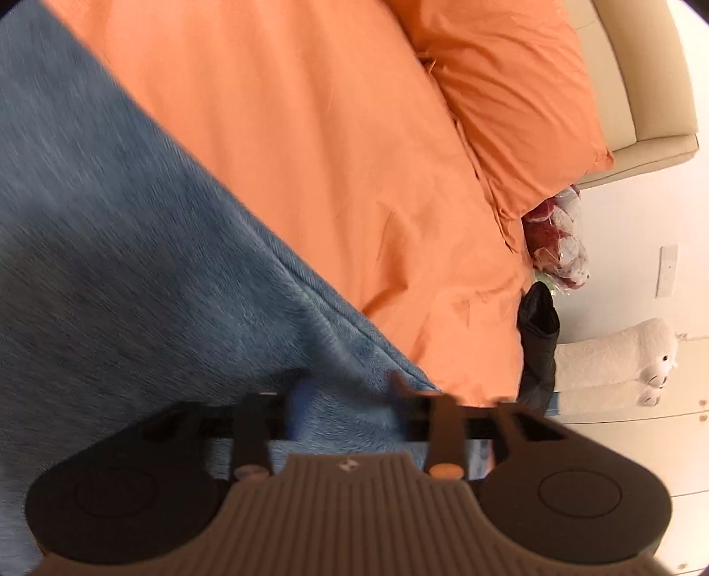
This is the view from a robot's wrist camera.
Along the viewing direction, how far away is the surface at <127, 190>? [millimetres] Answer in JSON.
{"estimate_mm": 88}

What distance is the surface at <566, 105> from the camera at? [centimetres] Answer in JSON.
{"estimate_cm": 38.6}

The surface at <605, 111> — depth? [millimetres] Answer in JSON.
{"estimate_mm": 520}

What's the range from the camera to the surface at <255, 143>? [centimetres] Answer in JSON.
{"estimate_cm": 16.6}

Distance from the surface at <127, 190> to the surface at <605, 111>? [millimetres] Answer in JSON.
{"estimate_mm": 895}

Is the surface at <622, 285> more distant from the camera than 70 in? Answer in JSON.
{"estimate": false}

